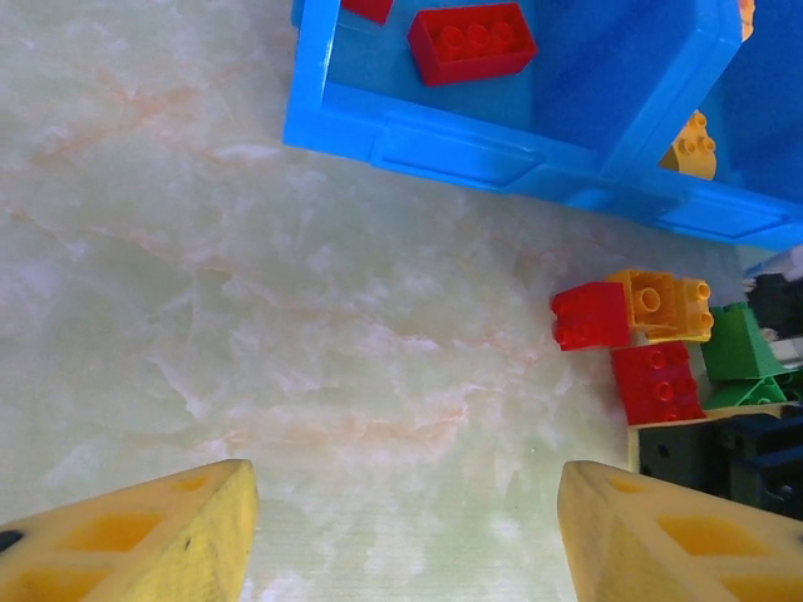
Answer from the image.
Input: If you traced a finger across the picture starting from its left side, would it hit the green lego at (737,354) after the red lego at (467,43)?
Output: yes
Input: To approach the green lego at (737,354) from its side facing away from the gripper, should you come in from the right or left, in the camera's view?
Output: right
